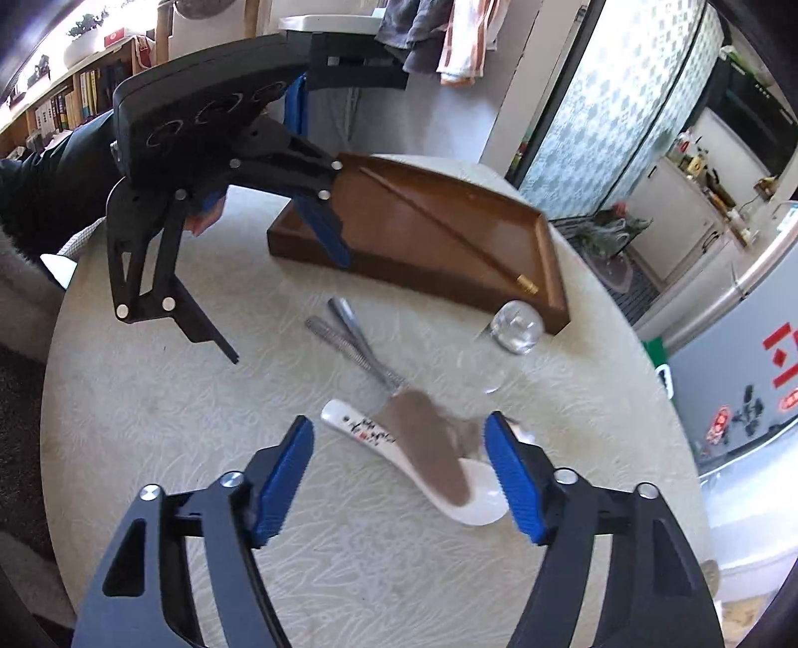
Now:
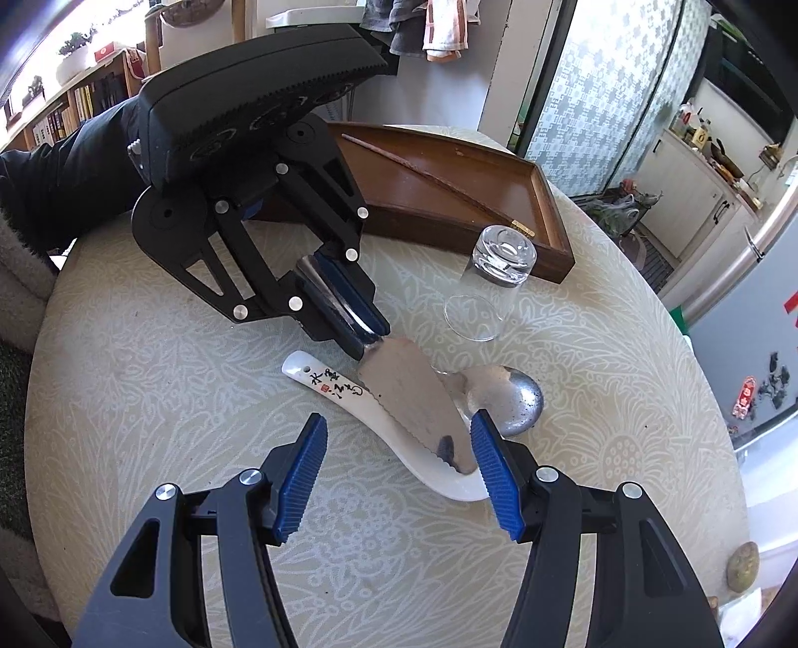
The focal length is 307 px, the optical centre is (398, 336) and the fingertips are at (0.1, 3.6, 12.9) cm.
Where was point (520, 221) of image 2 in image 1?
[525, 275]
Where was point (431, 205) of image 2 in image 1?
[443, 255]
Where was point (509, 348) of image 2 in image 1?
[510, 397]
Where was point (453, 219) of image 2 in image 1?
[464, 273]
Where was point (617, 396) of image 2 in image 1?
[595, 436]
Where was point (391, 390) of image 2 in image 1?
[411, 431]
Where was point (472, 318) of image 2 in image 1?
[480, 370]
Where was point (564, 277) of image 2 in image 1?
[560, 330]
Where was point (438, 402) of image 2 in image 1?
[453, 443]
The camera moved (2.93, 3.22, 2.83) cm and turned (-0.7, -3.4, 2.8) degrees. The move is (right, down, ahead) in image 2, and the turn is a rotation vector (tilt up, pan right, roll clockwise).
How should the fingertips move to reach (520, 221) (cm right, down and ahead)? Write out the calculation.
Match in image 1: (525, 275)
Lens distortion: too large to triangulate
Estimated depth ≈ 25.0 cm
Right of the camera ≈ 11.2 cm
Down from the camera ≈ -10.6 cm
Offset = (right, down, depth) - fingertips = (11.2, -10.6, 25.0) - (0.1, 3.6, 12.9) = (11.1, -14.2, 12.1) cm
Would closing now pinch that exact spot? no
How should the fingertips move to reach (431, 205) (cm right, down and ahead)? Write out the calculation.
Match in image 1: (443, 255)
Lens distortion: too large to triangulate
Estimated depth ≈ 24.5 cm
Right of the camera ≈ 2.8 cm
Down from the camera ≈ -11.3 cm
Offset = (right, down, depth) - fingertips = (2.8, -11.3, 24.5) - (0.1, 3.6, 12.9) = (2.7, -14.9, 11.6) cm
Would closing now pinch that exact spot? no
